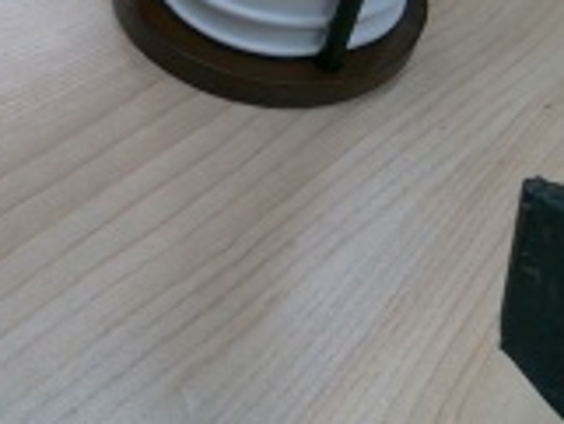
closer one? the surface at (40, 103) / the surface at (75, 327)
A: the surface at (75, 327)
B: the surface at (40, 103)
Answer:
A
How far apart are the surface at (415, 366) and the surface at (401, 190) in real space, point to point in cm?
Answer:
5 centimetres
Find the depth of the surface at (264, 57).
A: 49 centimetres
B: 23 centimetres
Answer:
B
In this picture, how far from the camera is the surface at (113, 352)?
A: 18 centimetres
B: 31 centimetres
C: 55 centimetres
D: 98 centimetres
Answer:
A
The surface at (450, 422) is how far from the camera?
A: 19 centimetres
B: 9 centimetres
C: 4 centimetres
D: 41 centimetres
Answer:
A
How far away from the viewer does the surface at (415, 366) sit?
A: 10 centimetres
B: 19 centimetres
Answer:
B
